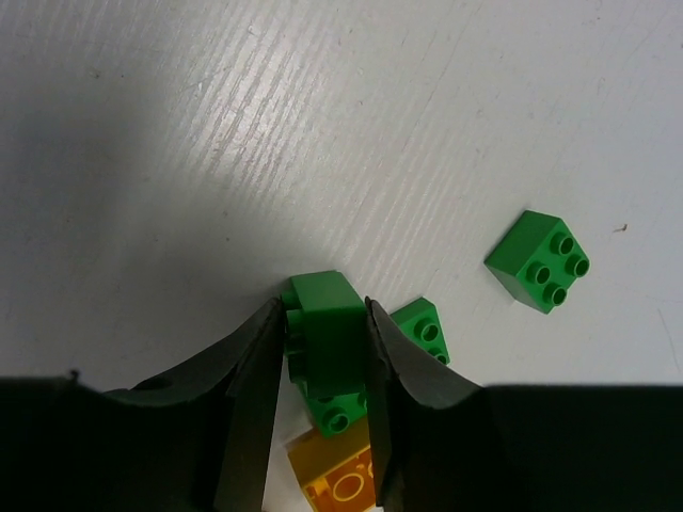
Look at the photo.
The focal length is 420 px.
Compute the depth of pixel (448, 257) in camera coordinates. In cm, please. Digits only.
17.8
Is pixel (108, 120) nearer to the point the photo was taken from than pixel (639, 205)? (Y/N)
Y.
Pixel (273, 336) is less than 8 centimetres from camera, true? (Y/N)
N.
Tell me the distance between the camera and pixel (332, 473). In cm, please. Digits only.
15.8
Is pixel (237, 304) nearer than 12 centimetres to the camera or not? (Y/N)
N.
